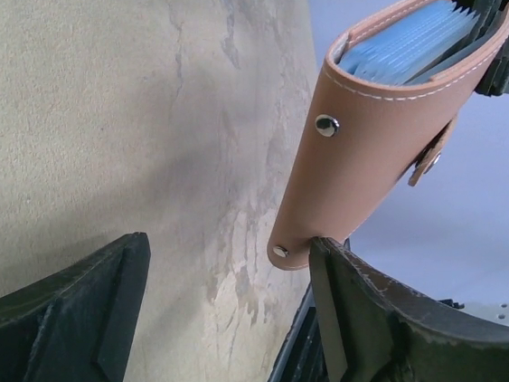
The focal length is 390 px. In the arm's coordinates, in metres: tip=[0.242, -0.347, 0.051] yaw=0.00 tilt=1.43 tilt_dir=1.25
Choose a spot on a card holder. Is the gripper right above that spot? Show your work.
Card holder: pixel (379, 126)
Spot straight below the gripper: (227, 242)
Offset right in the image ≈ -0.040 m (as if seen from straight overhead; perspective puts the point's pixel right of the landing spot)
Offset up in the image ≈ 0.016 m
Image right, in the arm's axes = (cos(yaw), sin(yaw)) = (cos(0.00), sin(0.00)) = (1.000, 0.000)
Image up, in the arm's axes = (-sin(yaw), cos(yaw)) = (0.000, 1.000)
Move = offset right × image right + offset up × image up = -0.040 × (1.000, 0.000) + 0.016 × (0.000, 1.000) = (-0.040, 0.016) m
Target = tip + move = (0.242, -0.347) + (-0.040, 0.016) = (0.202, -0.331) m
Distance to move = √((-0.040)² + 0.016²) = 0.043 m
Lined up (within 0.02 m)? 0.043 ≥ 0.02, so no
